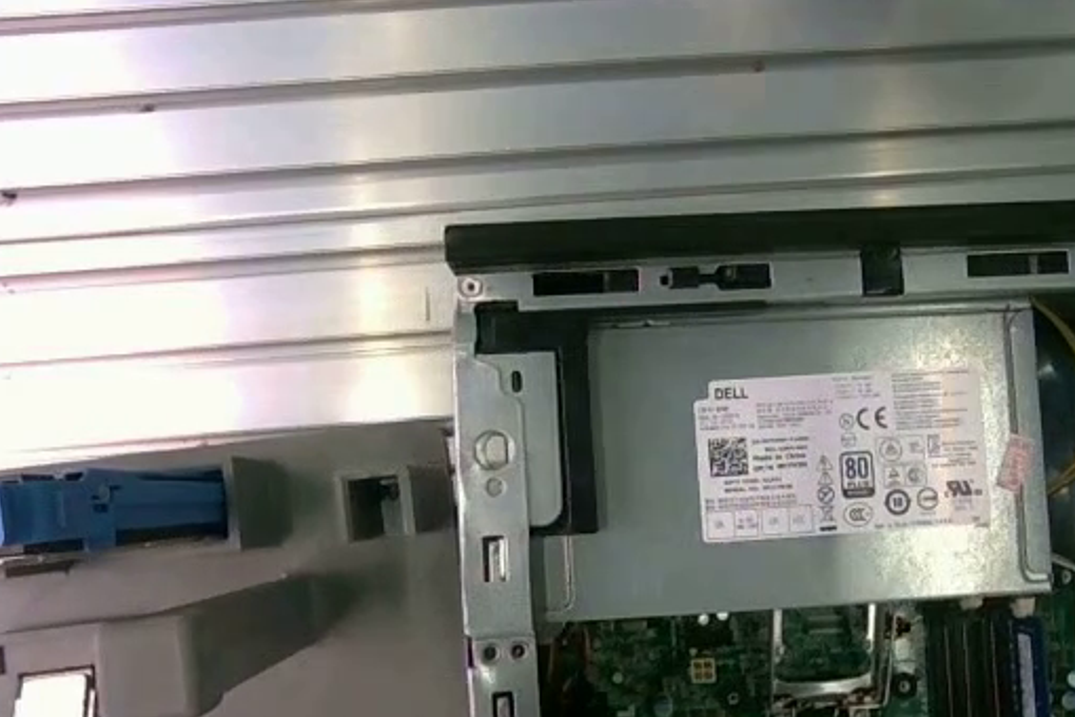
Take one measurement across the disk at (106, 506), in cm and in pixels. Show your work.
Real size ≈ 2.4 cm
Endpoints: (103, 470), (110, 549)
Size in the image = sqrt((110 - 103)^2 + (549 - 470)^2) = 79 px
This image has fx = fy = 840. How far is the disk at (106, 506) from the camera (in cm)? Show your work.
Distance from the camera = focal length * real size / size in the image = 840 * 2.4 / 79 = 25.5 cm
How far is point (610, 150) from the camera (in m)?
0.387
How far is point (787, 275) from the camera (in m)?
0.214
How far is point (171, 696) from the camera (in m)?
0.228
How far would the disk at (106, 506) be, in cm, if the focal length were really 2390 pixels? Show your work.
Distance from the camera = focal length * real size / size in the image = 2390 * 2.4 / 79 = 72.6 cm
